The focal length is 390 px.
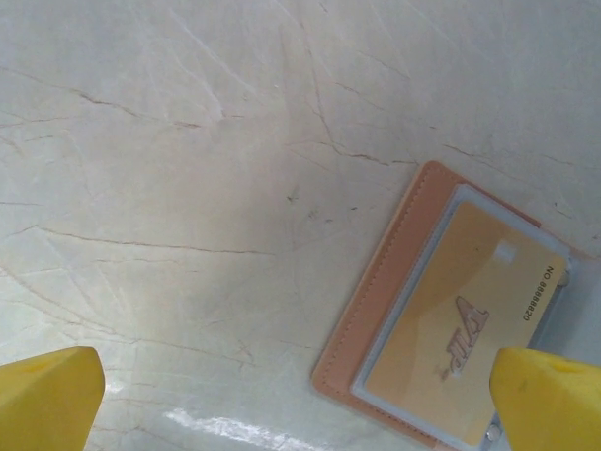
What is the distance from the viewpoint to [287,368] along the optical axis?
0.156 meters

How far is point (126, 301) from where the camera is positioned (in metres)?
0.147

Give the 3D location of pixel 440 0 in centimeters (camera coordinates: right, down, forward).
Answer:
(6.2, -9.9, 16.9)

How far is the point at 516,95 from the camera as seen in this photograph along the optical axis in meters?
0.173

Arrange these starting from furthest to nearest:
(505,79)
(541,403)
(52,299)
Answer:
(505,79)
(52,299)
(541,403)

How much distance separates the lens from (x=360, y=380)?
0.155 m

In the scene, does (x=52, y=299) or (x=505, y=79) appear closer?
(x=52, y=299)

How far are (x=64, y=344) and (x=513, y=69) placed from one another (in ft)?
0.719

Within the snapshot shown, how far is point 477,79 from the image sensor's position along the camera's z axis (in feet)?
0.561

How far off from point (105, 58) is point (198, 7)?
1.66 inches

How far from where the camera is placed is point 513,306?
0.163m

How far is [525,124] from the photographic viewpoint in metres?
0.174

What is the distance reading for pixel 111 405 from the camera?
14.5 centimetres

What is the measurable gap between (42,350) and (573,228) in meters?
0.227

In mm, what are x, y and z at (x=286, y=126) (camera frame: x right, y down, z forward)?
(-6, -41, 158)

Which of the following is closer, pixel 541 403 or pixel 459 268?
pixel 541 403

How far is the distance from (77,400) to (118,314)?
0.067 meters

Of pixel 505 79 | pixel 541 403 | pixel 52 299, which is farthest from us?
pixel 505 79

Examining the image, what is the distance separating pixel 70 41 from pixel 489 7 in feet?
0.583

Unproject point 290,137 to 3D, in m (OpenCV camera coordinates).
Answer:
(-0.004, -0.036, 0.158)

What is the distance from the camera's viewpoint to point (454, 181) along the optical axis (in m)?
0.167
